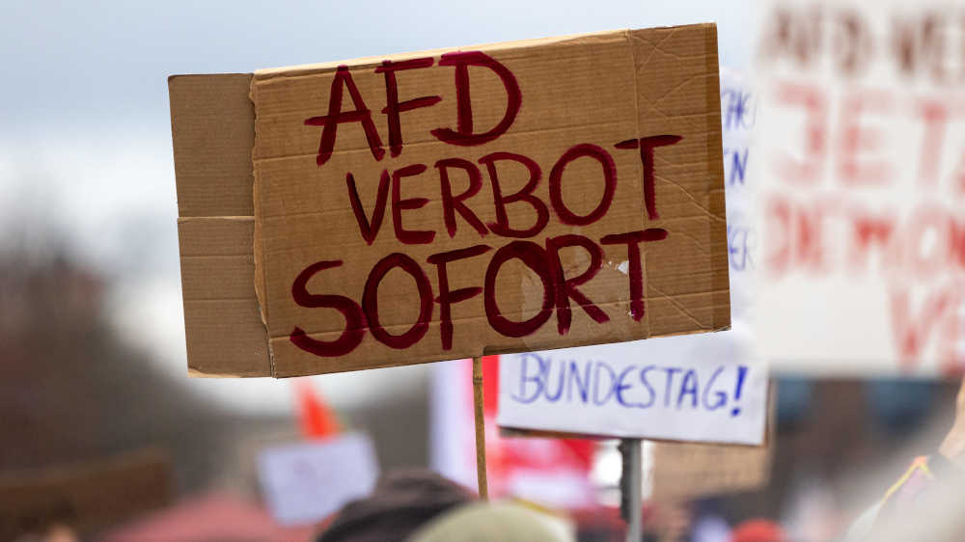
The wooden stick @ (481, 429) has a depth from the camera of 2.02 m.
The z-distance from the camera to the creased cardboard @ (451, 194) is 1.98 m.
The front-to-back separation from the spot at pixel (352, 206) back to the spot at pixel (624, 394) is 0.48 m.
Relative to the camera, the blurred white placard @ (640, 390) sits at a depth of 2.46 m.
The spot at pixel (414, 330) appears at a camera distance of 2.01 m.
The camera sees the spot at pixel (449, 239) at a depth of 1.99 m.
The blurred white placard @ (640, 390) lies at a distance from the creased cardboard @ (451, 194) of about 0.64 m.
